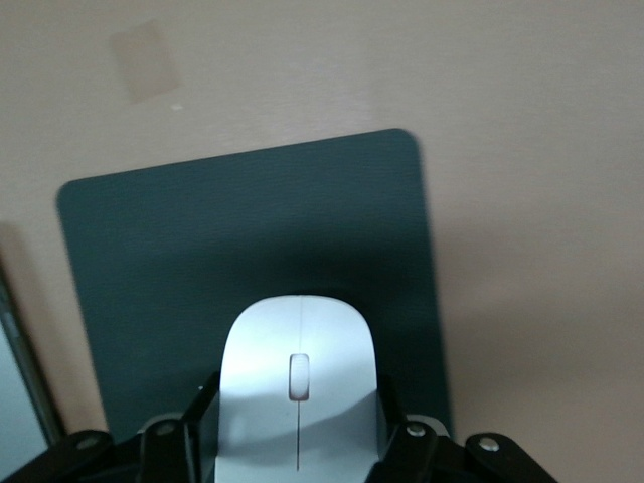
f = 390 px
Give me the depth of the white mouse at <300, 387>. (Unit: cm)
approx. 14.6 cm
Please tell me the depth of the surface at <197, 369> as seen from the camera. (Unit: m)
approx. 0.180 m
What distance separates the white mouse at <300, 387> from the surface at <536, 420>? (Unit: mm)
approx. 117 mm
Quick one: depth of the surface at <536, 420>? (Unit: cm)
approx. 18.1 cm
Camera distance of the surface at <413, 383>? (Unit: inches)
approx. 6.9 in
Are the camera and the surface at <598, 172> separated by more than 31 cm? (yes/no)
no
